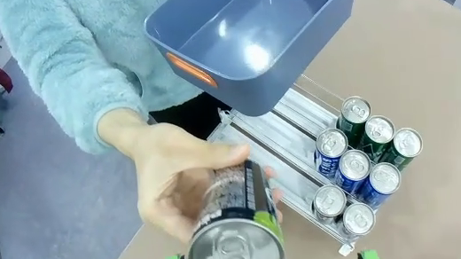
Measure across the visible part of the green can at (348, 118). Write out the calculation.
Real size ≈ 4.3 cm
Edges: (340, 116), (363, 124)
Apparent size = √((363 - 340)² + (124 - 116)²) = 24 px
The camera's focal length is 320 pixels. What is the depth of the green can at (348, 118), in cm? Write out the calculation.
Depth = focal length × real size / apparent size = 320 × 4.3 / 24 = 57.3 cm
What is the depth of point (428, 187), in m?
0.61
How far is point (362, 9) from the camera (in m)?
0.77
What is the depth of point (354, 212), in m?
0.49
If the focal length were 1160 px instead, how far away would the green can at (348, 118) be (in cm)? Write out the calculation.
Depth = focal length × real size / apparent size = 1160 × 4.3 / 24 = 207.8 cm
